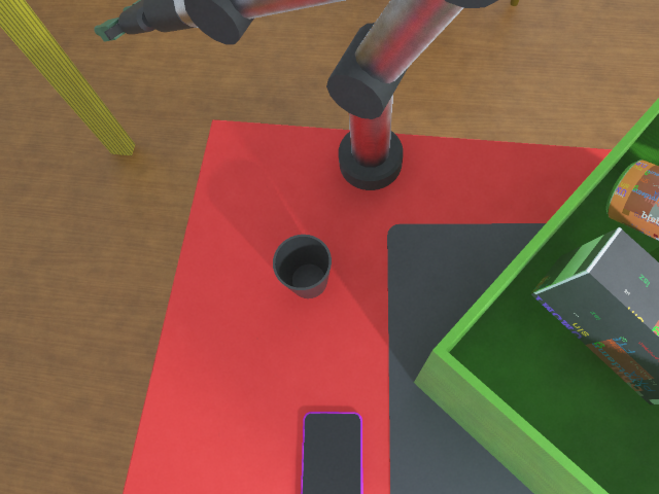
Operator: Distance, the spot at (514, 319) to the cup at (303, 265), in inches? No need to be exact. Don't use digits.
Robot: eleven inches
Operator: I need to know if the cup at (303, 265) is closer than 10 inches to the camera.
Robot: no
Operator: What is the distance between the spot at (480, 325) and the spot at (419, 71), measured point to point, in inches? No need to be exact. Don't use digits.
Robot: fifty-five inches
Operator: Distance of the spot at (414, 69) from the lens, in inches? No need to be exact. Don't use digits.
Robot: seventy-four inches
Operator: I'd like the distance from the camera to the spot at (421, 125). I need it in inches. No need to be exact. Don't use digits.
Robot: seventy-one inches
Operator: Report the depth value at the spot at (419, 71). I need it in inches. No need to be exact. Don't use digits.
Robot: seventy-four inches
